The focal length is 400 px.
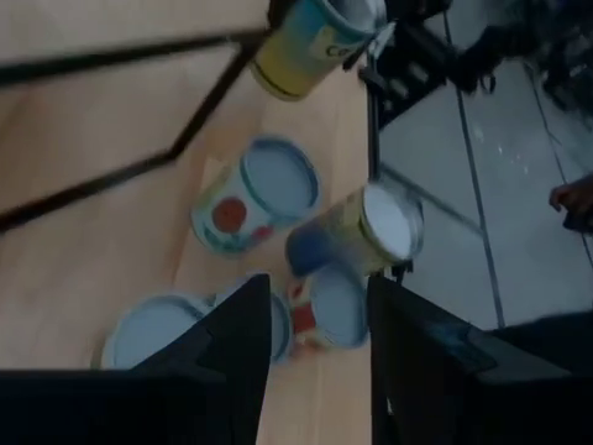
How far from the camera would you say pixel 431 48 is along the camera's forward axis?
2.353 ft

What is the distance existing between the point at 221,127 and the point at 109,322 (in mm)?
197

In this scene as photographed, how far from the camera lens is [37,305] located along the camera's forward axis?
22.3 cm

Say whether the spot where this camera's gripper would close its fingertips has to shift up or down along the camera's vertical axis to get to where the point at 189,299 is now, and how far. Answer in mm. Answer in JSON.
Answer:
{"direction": "down", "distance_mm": 23}

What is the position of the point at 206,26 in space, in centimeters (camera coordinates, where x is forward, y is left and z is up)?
(40.7, 9.2, 20.0)

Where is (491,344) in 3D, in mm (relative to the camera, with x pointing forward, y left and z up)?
(68, -33, -21)

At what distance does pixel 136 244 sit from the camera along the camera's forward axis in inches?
10.76

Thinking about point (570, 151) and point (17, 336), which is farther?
point (570, 151)

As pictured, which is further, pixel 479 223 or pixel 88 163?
pixel 479 223

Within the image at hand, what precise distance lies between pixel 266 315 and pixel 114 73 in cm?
30.0

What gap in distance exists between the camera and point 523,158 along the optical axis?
3388mm

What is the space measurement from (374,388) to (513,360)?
32.0cm

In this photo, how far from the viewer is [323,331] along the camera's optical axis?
272 millimetres

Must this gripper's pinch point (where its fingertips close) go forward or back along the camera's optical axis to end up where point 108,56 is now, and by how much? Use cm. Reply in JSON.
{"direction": "forward", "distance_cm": 3.5}

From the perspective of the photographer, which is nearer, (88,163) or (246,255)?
(88,163)

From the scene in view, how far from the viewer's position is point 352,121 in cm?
50.3

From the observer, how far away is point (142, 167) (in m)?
0.299

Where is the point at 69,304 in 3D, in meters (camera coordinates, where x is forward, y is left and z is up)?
(0.233, 0.135, -0.049)

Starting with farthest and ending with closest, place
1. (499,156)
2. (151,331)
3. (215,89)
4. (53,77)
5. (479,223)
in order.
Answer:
(499,156), (479,223), (215,89), (151,331), (53,77)

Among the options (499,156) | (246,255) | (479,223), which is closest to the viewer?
(246,255)

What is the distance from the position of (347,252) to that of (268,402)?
0.403 feet

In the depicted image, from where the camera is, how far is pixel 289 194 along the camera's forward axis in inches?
10.75

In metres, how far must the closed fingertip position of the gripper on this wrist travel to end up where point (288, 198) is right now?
0.166

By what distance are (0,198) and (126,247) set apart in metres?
0.077

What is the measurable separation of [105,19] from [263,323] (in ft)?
1.124

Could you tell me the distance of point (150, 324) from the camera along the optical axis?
206 mm

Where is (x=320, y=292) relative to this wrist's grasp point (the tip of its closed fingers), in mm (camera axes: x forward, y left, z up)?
(177, -9, -30)
